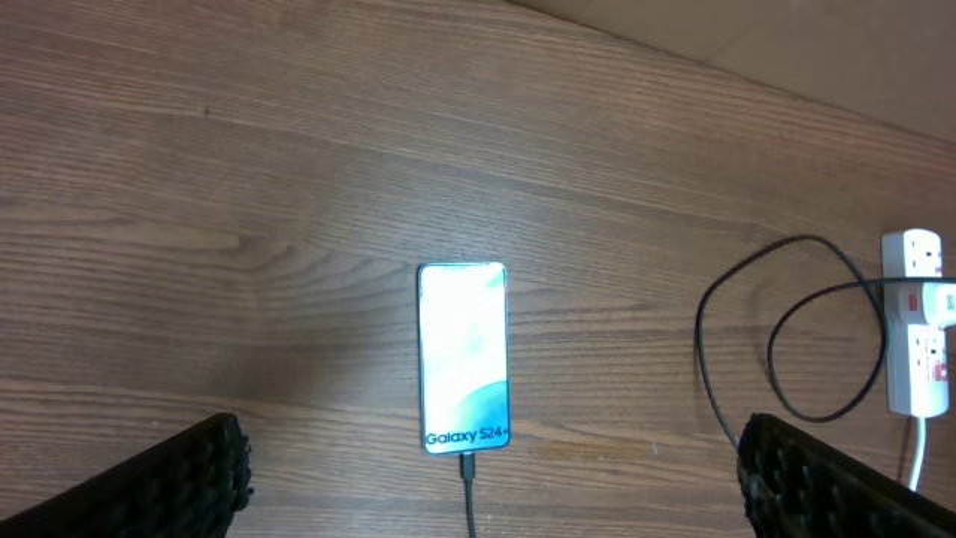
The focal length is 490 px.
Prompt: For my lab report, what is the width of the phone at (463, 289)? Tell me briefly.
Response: A gripper closing on the phone at (463, 289) needs an opening of about 0.074 m.

